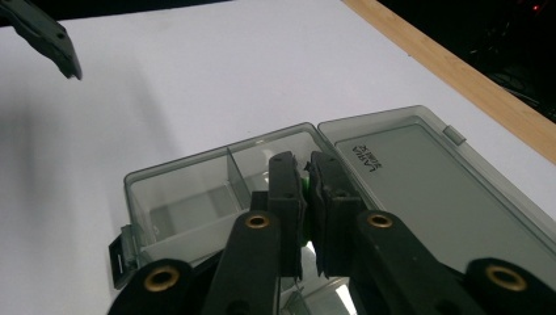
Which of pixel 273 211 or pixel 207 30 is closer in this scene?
pixel 273 211

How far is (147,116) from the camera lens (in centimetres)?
25.7

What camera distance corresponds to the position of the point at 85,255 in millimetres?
179

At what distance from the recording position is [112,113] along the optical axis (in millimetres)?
255

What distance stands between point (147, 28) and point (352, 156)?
291mm

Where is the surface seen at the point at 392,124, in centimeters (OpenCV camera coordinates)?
(10.6, -3.1, 26.1)

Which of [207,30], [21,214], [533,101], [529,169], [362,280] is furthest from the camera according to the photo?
[533,101]

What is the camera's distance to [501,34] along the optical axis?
1.479 meters

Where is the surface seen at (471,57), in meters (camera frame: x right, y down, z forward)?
(0.940, -0.486, 1.372)

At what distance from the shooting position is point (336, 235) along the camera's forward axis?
77mm

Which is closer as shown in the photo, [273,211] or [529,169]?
[273,211]

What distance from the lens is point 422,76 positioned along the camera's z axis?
335mm

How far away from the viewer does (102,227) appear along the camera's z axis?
0.625 feet

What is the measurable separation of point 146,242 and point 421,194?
0.202 meters

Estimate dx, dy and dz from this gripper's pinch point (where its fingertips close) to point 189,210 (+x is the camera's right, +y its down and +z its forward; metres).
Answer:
(-0.072, 0.032, 0.091)

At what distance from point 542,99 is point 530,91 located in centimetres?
11.2

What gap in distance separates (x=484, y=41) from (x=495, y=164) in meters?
1.463

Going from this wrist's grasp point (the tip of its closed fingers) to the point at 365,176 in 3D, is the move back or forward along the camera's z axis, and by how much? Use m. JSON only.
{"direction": "forward", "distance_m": 0.102}

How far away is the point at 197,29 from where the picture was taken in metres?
0.351

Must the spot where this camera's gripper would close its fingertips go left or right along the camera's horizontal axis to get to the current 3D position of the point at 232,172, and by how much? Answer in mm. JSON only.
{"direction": "left", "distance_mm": 39}

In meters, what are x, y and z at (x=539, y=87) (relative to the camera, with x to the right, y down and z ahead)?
(1.283, -0.343, 1.388)

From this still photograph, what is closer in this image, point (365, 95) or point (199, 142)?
point (199, 142)

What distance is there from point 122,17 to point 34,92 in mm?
148

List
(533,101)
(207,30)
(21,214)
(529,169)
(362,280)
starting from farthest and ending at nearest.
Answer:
(533,101)
(207,30)
(529,169)
(21,214)
(362,280)

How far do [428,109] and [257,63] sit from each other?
0.184 m

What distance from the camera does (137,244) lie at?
0.145 metres

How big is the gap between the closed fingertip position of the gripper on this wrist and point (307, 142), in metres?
0.107
